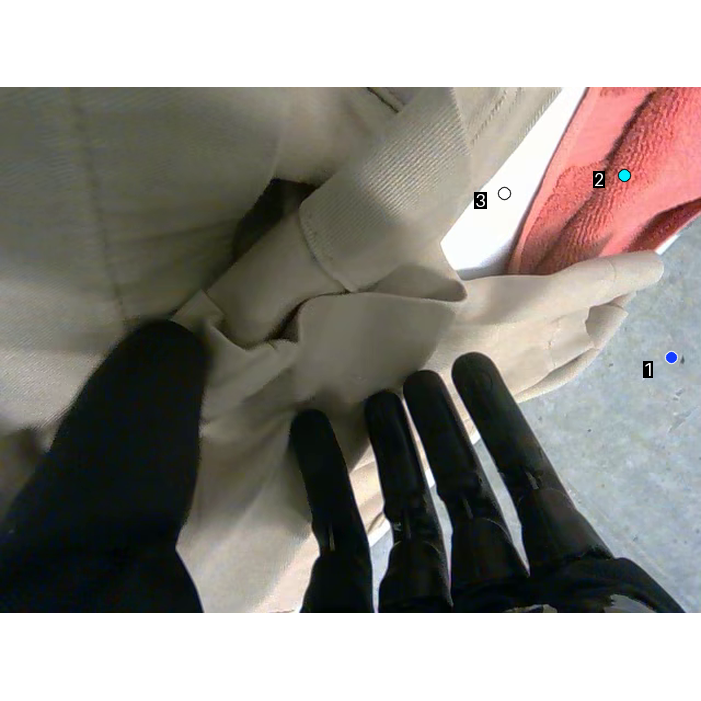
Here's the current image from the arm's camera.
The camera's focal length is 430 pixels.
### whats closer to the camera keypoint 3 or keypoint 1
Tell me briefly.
Measured from the camera, the closer of keypoint 3 and keypoint 1 is keypoint 3.

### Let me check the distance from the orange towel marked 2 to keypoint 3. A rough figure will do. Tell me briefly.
The real-world distance between the orange towel marked 2 and keypoint 3 is approximately 0.07 m.

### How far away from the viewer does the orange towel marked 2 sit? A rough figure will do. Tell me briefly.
The camera sees the orange towel marked 2 at a depth of 0.20 m.

